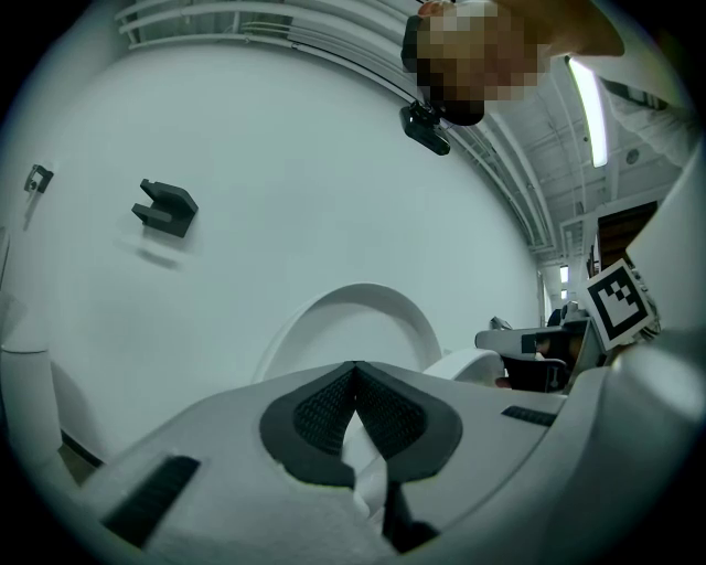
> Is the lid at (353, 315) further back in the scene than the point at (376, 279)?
No
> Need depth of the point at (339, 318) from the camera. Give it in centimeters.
Approximately 24.8 cm
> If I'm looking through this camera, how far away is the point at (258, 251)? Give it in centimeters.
Approximately 41.8 cm
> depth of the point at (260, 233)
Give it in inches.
Approximately 16.8 in
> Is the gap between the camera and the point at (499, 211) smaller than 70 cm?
No
